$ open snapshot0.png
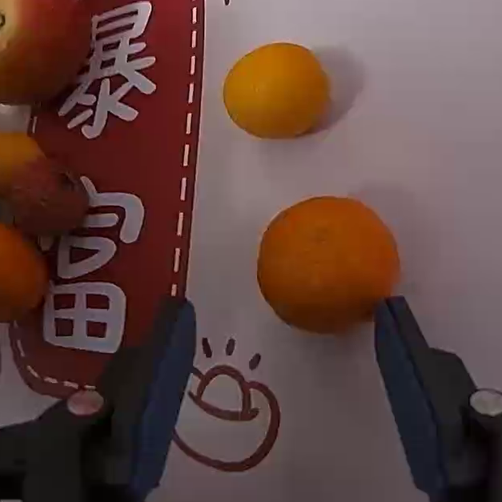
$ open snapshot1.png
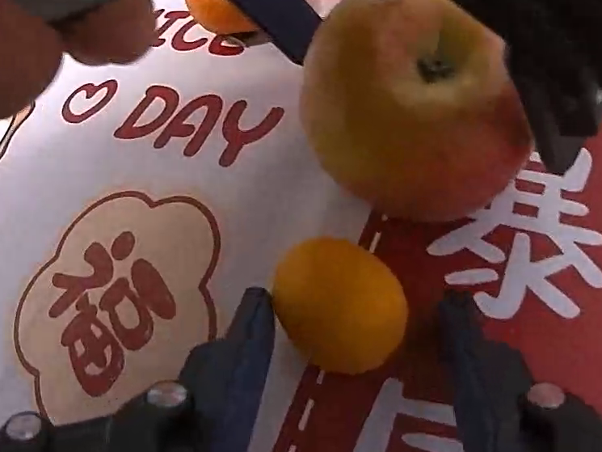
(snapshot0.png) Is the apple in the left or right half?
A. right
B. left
B
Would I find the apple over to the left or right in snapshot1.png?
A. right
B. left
A
